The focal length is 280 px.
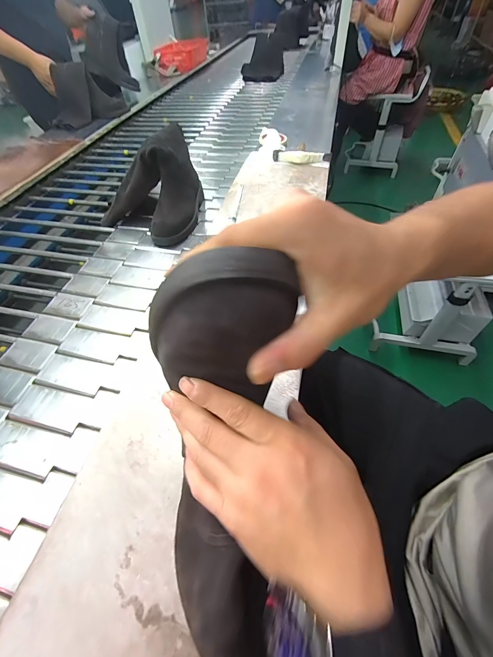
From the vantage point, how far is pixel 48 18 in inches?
49.31

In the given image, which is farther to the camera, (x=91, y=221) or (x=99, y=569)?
(x=91, y=221)

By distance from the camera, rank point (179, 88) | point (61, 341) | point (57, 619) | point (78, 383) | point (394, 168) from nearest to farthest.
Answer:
1. point (57, 619)
2. point (78, 383)
3. point (61, 341)
4. point (179, 88)
5. point (394, 168)

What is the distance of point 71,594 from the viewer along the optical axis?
0.28 metres

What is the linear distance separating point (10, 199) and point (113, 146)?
49.3cm

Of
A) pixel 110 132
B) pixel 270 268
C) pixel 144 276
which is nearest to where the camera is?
pixel 270 268

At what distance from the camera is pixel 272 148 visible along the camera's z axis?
0.91 metres

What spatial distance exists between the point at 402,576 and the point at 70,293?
0.76 meters

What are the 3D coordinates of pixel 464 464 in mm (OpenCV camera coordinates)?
(314, 196, 404)

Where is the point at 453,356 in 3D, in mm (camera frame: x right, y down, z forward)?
(865, 116, 1174)

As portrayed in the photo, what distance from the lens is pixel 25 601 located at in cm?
27.4

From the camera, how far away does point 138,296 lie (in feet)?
1.97

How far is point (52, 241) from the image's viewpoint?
76.5 centimetres

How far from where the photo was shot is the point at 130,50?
5.654 ft

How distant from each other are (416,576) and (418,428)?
0.673ft

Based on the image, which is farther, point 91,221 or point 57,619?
point 91,221

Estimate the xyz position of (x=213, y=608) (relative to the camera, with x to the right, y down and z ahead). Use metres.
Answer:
(-0.021, 0.181, 0.182)

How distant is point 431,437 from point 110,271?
72.5 centimetres

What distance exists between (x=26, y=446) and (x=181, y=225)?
53.9cm

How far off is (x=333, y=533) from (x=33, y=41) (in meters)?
1.98

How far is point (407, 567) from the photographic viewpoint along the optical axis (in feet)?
1.14

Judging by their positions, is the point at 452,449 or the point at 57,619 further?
the point at 452,449

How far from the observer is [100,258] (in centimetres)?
69.8
